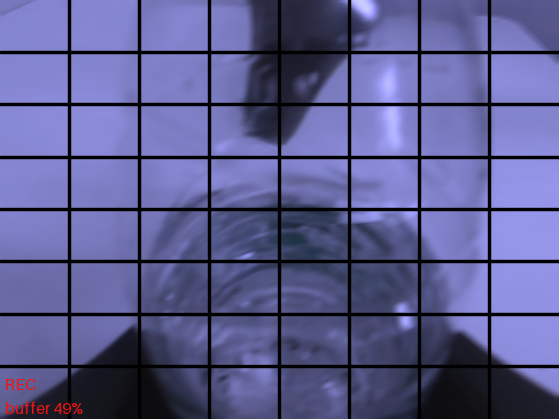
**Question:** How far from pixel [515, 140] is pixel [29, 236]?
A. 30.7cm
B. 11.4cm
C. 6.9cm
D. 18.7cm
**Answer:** A.

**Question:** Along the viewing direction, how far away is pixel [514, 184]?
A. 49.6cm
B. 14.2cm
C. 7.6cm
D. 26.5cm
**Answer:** D.

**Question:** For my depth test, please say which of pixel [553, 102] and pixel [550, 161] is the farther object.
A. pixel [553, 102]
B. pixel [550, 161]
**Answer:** A.

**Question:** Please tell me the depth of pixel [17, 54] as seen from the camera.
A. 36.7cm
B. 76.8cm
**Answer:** A.

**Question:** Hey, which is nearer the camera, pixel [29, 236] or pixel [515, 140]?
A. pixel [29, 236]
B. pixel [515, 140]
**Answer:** A.

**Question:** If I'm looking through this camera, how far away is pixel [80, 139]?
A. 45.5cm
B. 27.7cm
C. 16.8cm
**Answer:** B.

